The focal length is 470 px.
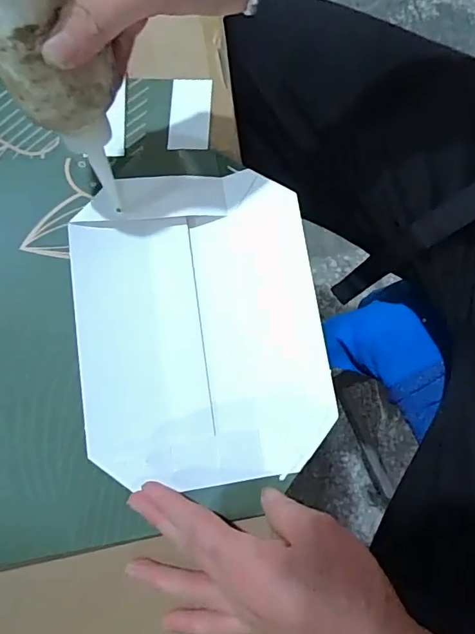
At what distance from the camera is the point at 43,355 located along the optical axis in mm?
331

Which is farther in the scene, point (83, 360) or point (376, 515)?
point (376, 515)

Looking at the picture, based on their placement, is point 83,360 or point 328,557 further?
point 83,360

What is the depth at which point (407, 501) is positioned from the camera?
13.77 inches

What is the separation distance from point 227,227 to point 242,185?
0.033 m

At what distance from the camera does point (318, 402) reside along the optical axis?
320 millimetres

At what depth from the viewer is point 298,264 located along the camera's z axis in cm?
34.9

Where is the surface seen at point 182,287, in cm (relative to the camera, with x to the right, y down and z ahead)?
(-4.1, -2.2, 34.9)

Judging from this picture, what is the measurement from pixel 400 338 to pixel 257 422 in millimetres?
225

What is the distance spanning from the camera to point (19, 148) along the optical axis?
0.368 metres

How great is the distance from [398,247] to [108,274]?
9.71 inches

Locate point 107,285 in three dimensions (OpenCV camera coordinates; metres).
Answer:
(-0.092, -0.023, 0.333)

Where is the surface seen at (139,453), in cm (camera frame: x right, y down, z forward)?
(-6.4, 9.0, 31.0)

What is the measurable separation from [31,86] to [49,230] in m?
0.117

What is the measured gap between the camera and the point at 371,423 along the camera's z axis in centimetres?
100.3

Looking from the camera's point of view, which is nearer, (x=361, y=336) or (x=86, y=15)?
(x=86, y=15)

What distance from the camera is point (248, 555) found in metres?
0.249

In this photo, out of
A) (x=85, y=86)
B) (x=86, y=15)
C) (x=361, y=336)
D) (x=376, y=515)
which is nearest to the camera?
(x=86, y=15)

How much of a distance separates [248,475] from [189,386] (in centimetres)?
7.1

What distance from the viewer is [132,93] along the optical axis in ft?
1.244

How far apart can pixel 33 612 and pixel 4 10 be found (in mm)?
416

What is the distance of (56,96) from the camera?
0.236m

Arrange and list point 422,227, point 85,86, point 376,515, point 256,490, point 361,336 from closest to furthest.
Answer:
point 85,86 < point 256,490 < point 422,227 < point 361,336 < point 376,515
